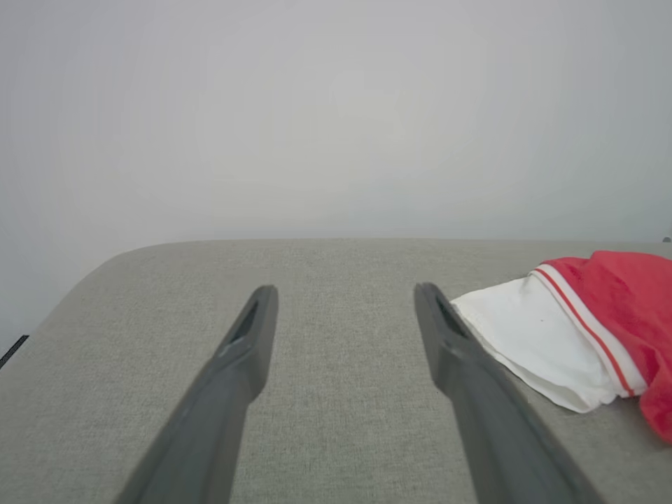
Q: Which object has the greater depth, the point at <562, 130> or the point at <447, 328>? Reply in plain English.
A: The point at <562, 130>, by depth.
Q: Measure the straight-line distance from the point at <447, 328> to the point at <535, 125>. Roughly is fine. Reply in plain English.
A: Approximately 56 centimeters.
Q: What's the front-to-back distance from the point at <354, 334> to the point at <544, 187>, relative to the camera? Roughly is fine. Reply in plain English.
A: The gap is 27 centimeters.
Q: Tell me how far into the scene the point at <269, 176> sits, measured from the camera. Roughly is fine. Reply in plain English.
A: Somewhere near 54 centimeters.
